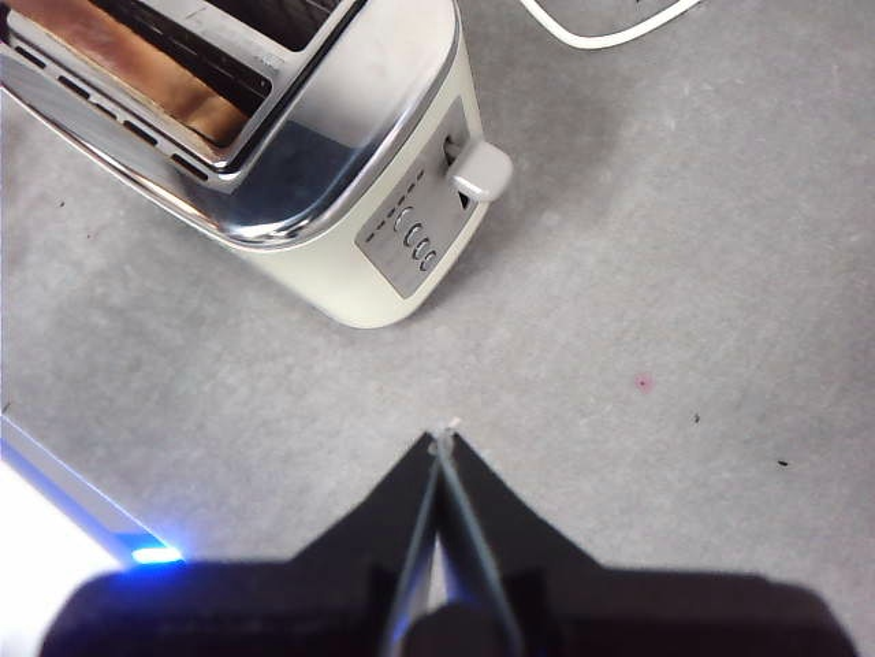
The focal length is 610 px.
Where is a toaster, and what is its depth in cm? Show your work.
Location: (308, 130)
Opposite edges: (100, 163), (510, 163)
Size in pixels = 510 - 100 = 410 px
Actual size: about 18.5 cm
Distance from the camera = focal length * actual size / size in pixels = 610 * 18.5 / 410 = 27.5 cm
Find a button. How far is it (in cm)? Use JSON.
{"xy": [405, 215], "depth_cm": 29.9}
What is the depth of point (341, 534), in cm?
8.6
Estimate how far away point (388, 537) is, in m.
0.09
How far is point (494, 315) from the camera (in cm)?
41.4
